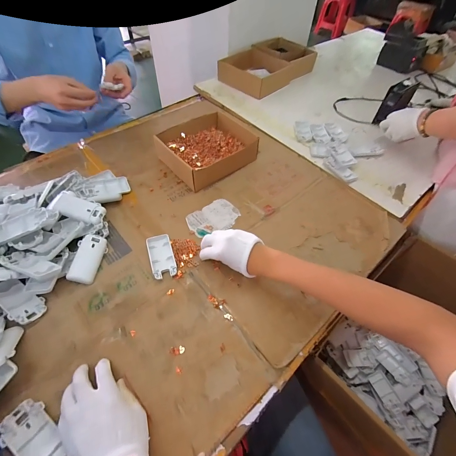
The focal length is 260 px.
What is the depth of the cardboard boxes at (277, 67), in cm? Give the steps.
Edge pixels: (227, 85), (309, 48)
Physical span ≈ 34.3 cm
Span in the image = √((309 − 227)² + (85 − 48)²) = 90 px
Distance from the camera = focal length × physical span / span in the image = 260 × 34.3 / 90 = 99.1 cm
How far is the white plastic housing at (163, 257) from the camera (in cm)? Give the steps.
Edge pixels: (152, 236), (162, 279)
Physical span ≈ 8.6 cm
Span in the image = √((162 − 152)² + (279 − 236)²) = 44 px
Distance from the camera = focal length × physical span / span in the image = 260 × 8.6 / 44 = 50.8 cm
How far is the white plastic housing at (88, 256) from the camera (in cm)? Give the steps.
Edge pixels: (96, 235), (77, 282)
Physical span ≈ 9.8 cm
Span in the image = √((96 − 77)² + (282 − 235)²) = 51 px
Distance from the camera = focal length × physical span / span in the image = 260 × 9.8 / 51 = 50.0 cm
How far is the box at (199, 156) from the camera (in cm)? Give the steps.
Edge pixels: (168, 167), (246, 128)
Physical span ≈ 23.3 cm
Span in the image = √((246 − 168)² + (167 − 128)²) = 87 px
Distance from the camera = focal length × physical span / span in the image = 260 × 23.3 / 87 = 69.6 cm
